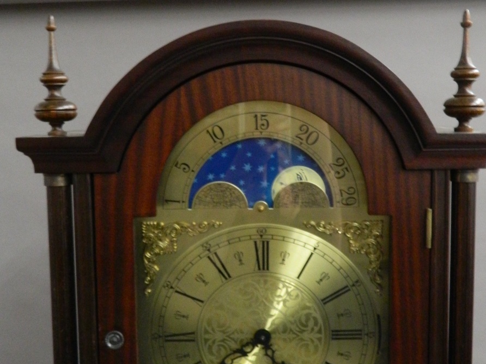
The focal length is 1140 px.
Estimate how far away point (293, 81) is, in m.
1.26
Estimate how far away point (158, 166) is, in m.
1.27
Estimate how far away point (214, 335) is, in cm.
129.8
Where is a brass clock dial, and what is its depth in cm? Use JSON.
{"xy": [262, 291], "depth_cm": 129.2}
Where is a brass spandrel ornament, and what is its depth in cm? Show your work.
Pixel: (166, 242)
Edge pixels: (144, 260), (216, 220)
Size in the image = √((216 - 144)² + (260 - 220)²) = 82 px
Actual size ≈ 9.3 cm
Distance from the camera = focal length · actual size / size in the image = 1140 · 9.3 / 82 = 129.3 cm
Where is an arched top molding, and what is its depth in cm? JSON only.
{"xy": [255, 50], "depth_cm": 125.0}
